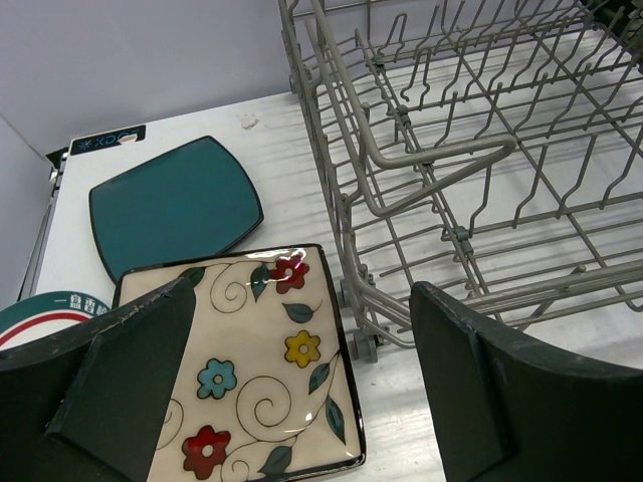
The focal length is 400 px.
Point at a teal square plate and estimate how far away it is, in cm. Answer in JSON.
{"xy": [186, 205], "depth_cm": 45.8}
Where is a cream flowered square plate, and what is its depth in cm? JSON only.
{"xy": [264, 407], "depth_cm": 32.8}
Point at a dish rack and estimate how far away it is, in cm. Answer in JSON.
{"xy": [418, 105], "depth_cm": 49.9}
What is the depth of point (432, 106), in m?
0.504
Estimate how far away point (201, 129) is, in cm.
55.7
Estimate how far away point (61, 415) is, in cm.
7.4
